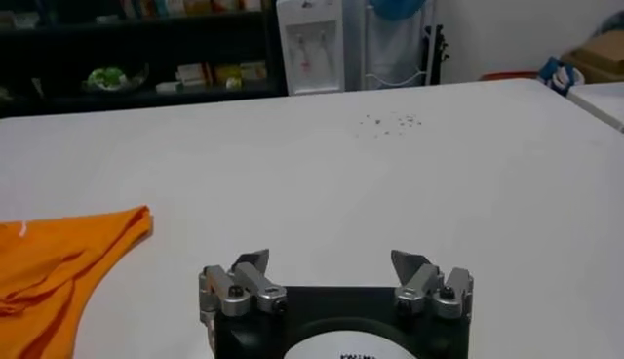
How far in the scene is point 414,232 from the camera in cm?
34.0

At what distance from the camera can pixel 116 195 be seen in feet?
1.456

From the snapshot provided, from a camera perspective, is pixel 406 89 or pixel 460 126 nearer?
pixel 460 126

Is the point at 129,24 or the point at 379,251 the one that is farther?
the point at 129,24

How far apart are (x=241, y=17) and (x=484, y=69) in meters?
1.390

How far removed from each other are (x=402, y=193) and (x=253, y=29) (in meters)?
1.722

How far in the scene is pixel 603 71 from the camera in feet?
5.048

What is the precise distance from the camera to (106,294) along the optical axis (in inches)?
12.21

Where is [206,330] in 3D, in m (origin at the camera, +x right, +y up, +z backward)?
(-0.092, -0.124, -0.270)

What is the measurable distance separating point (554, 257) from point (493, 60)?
1907 millimetres

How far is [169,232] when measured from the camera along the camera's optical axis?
37.4 cm

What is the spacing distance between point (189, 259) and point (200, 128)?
328 millimetres

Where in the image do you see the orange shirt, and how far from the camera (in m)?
(58, 264), 0.337 m

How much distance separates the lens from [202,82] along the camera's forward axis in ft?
6.189

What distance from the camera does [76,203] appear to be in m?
0.438

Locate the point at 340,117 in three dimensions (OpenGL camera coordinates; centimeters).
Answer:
(4.5, 11.7, -57.9)

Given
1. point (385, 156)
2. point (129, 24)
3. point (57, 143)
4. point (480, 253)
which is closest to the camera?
point (480, 253)

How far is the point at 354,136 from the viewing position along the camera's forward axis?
52.0 centimetres
